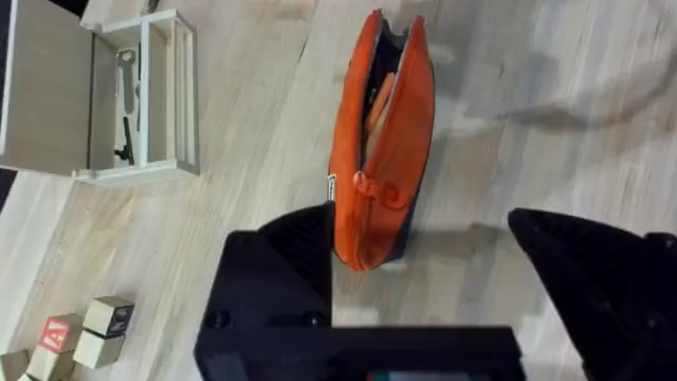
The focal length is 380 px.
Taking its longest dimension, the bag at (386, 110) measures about 22.0 centimetres.
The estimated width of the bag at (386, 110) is 8.3 centimetres.
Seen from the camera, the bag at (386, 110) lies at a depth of 30.8 centimetres.
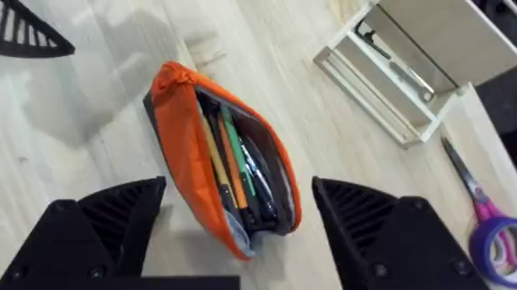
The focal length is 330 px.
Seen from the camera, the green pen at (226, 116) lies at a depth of 37.5 centimetres.
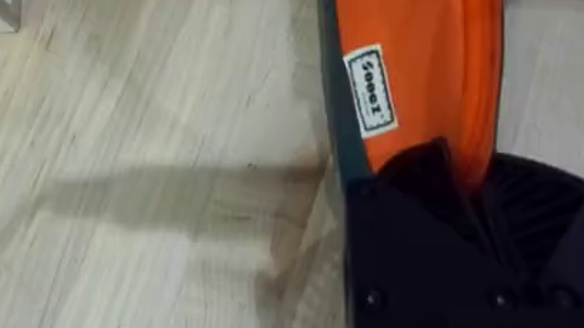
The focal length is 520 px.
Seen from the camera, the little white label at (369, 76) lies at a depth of 21.6 centimetres.
